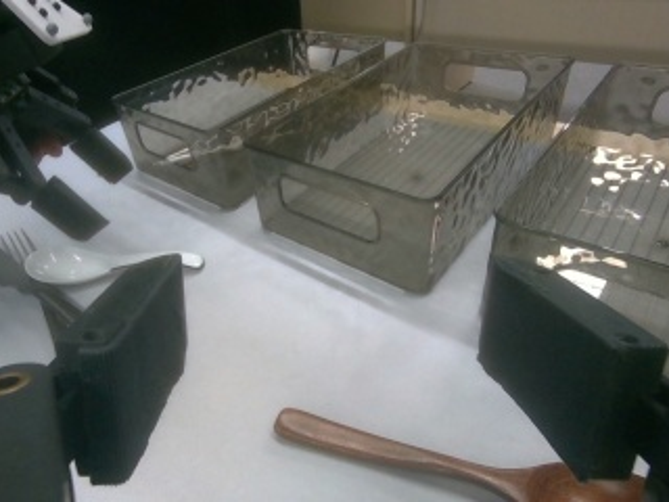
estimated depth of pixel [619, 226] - 34.8 cm
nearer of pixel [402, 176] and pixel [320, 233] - pixel [320, 233]
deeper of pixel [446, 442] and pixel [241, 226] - pixel [241, 226]
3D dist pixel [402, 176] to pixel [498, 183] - 9.4 cm
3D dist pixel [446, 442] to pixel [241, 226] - 23.0 cm
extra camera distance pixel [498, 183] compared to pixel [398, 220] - 7.1 cm
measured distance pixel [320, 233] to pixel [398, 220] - 7.1 cm
